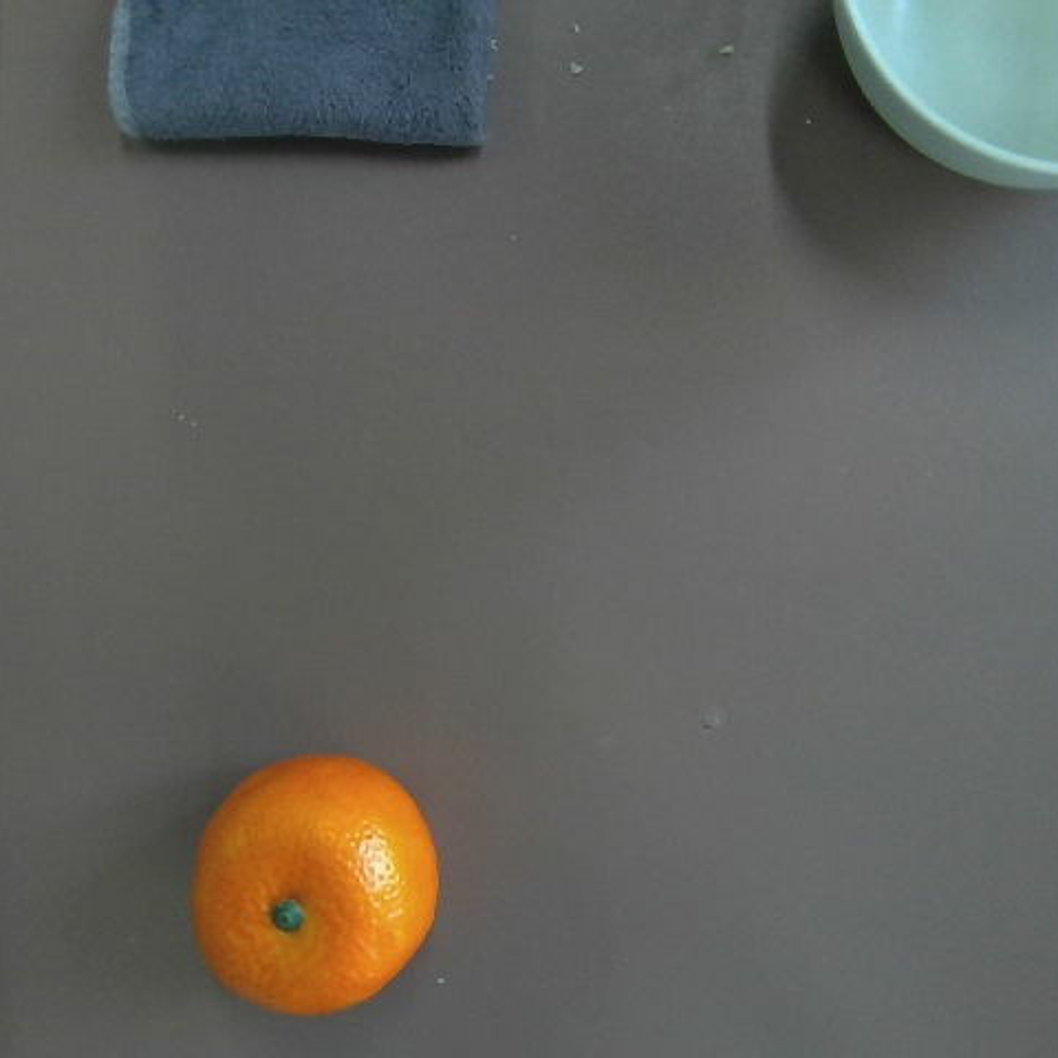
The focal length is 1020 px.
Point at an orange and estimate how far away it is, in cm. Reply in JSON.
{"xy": [314, 898], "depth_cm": 28.4}
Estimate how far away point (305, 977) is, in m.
0.282
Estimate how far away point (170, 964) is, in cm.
34.0
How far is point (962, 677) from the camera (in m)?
0.325
